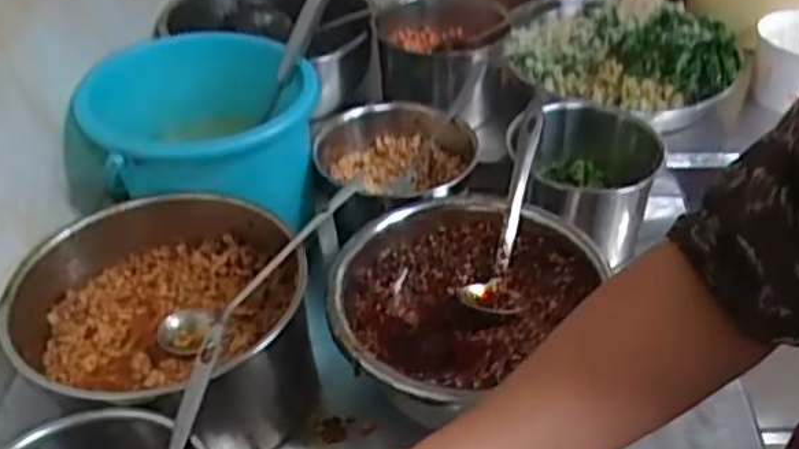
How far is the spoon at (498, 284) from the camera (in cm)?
70.4
